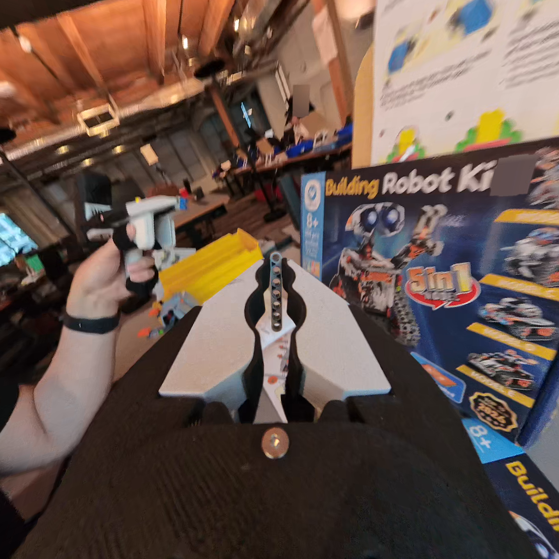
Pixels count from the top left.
Seen from the camera, the spot at pixel x=524, y=30 lies at a depth of 18.7 cm.
The estimated depth of the spot at pixel x=422, y=267 from the camera is 22.5 cm.
The spot at pixel x=335, y=322 sits 8.6 cm from the camera.
The distance separating the spot at pixel x=58, y=88 and the spot at pixel x=335, y=322 is roughly 741.1 cm.
